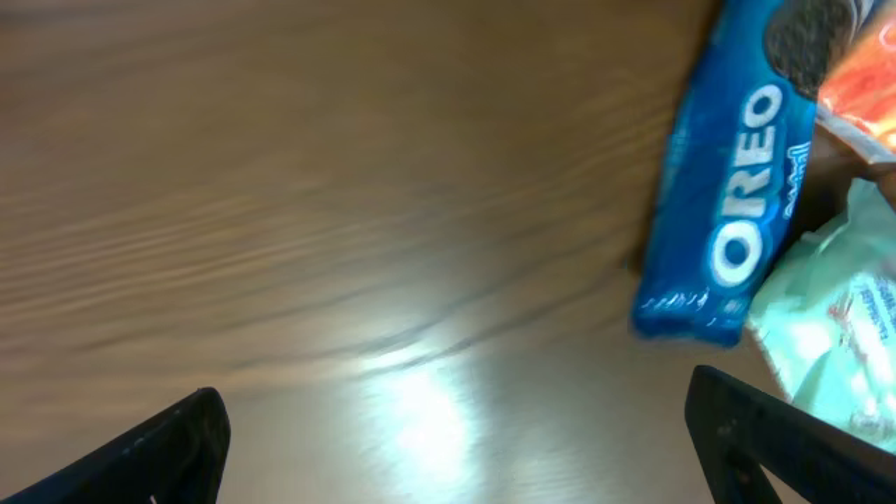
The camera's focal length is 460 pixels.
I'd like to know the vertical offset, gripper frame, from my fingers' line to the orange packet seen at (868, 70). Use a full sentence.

From the hand camera's perspective, the orange packet seen at (868, 70) is offset from the gripper centerline by 6.2cm up.

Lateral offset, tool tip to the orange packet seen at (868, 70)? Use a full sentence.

Lining my fingers up with the orange packet seen at (868, 70) takes a sideways move of 16.3cm right.

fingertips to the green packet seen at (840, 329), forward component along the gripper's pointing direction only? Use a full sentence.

The green packet seen at (840, 329) lies ahead of the gripper tips, along the gripper axis, by 9.2cm.

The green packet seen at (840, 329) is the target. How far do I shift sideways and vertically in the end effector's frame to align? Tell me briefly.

It's 17.1cm right and 4.1cm down.

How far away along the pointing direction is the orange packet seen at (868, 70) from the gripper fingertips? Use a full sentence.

In the pointing direction, the distance still to close between the jaws and the orange packet seen at (868, 70) is 11.7cm.

